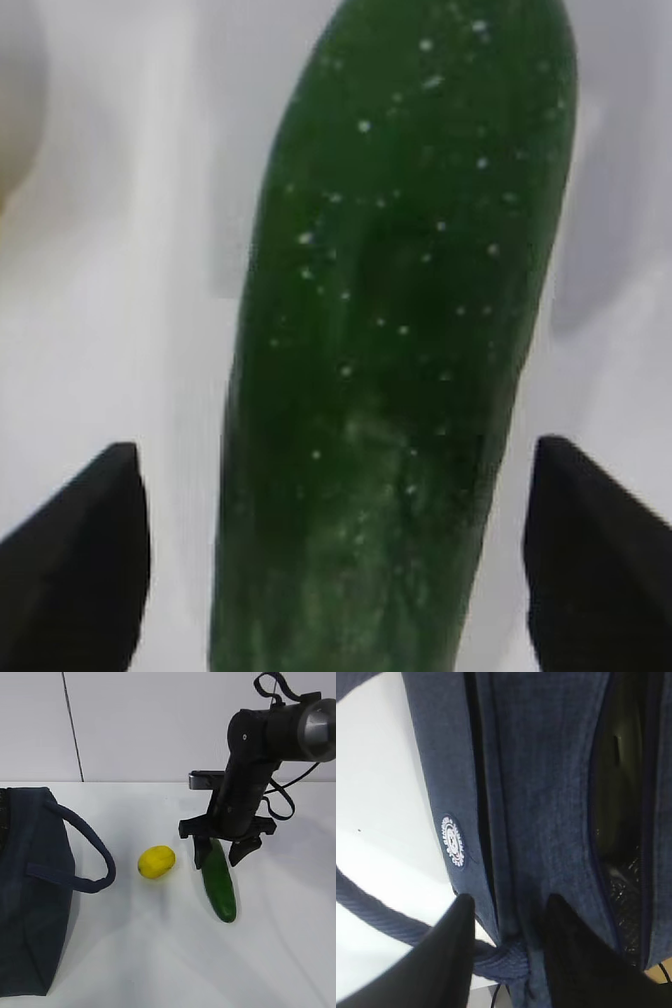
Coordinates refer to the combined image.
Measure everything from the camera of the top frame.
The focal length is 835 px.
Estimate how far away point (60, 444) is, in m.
0.168
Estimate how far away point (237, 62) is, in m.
0.142
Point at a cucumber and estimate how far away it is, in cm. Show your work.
Position in the image: (387, 371)
Endpoints: (239, 325), (517, 385)
Size in the image = sqrt((517 - 239)^2 + (385 - 325)^2) = 284 px
True size ≈ 4.2 cm
Depth = focal length * true size / size in the image = 835 * 4.2 / 284 = 12.3 cm
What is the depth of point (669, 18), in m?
0.133
